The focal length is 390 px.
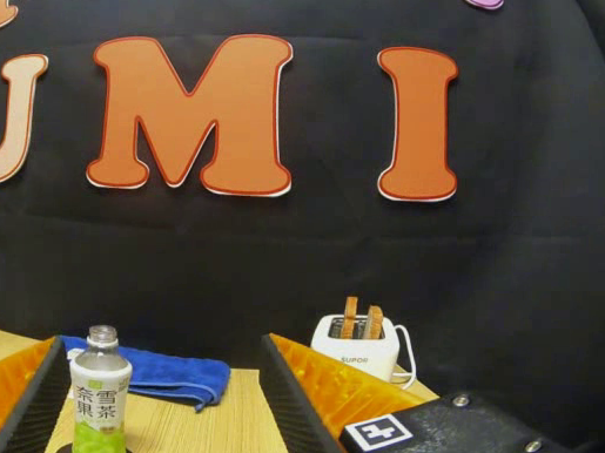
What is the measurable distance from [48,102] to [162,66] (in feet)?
0.819

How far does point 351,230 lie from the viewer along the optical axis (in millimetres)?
630

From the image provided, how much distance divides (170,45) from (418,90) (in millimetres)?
480

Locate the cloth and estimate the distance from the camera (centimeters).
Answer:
(162, 374), 53.4 centimeters

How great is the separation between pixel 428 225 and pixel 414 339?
23.1 cm

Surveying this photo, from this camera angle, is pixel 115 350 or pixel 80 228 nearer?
pixel 115 350

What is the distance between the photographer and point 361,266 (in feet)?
2.084

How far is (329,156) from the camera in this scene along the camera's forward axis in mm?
622

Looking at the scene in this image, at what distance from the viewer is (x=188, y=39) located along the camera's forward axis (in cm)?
60.6

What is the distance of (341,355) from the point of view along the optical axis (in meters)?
0.448

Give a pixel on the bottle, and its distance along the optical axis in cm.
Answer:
(100, 399), 26.9 cm

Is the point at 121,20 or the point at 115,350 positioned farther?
the point at 121,20

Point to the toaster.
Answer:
(362, 345)

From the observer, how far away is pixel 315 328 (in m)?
0.643

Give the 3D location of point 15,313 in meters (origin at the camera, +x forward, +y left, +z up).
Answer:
(0.585, 0.554, -0.231)

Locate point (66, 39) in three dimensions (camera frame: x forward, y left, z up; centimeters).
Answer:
(57.5, 46.4, 44.8)

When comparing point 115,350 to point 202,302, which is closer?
point 115,350

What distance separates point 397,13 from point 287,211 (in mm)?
517

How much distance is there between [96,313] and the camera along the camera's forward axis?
604mm

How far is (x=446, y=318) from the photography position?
0.660 metres
